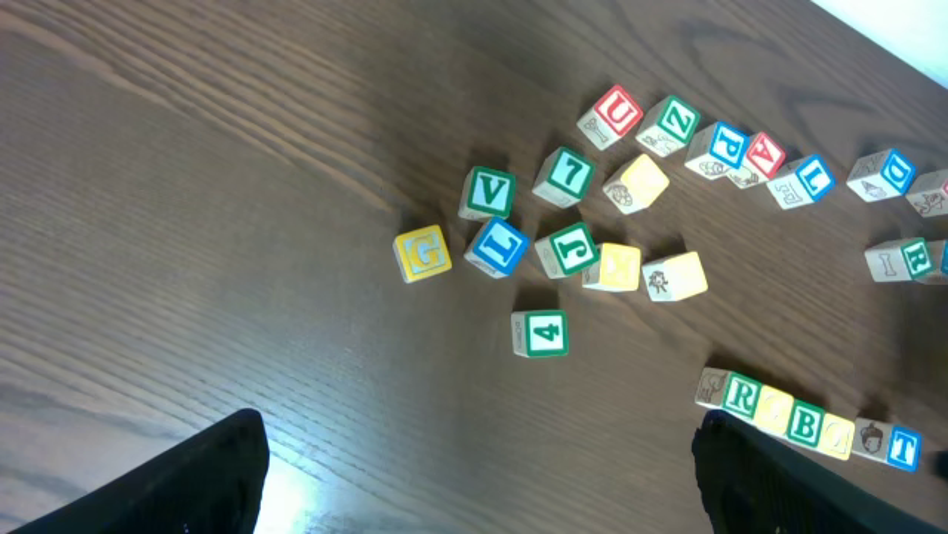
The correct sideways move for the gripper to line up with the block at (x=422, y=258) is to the left.
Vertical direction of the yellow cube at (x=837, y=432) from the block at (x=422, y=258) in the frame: down
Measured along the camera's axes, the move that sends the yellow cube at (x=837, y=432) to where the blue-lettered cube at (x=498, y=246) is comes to 10.5 inches to the left, 5.6 inches up and 1.9 inches back.
